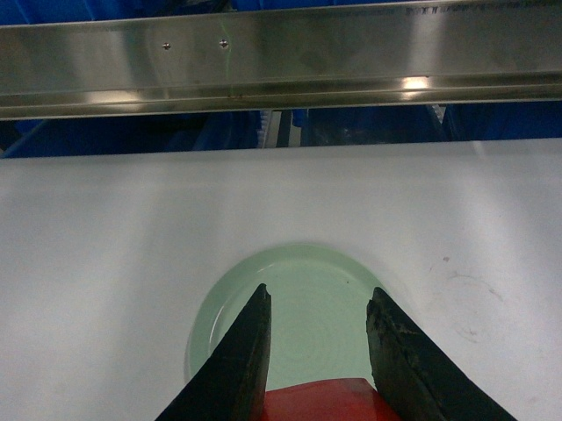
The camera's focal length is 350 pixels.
camera-to-green plate @ (303, 308) distance	329 mm
camera-to-red block @ (321, 401) distance	82 mm
pixel (182, 310) distance from lens	340 mm
sensor-to-pixel (86, 203) distance	442 mm
pixel (493, 193) distance from lens	402 mm
camera depth of pixel (543, 373)	285 mm
pixel (357, 384) observed depth	84 mm
Distance (the green plate @ (303, 308), the red block @ (321, 401))	250 mm
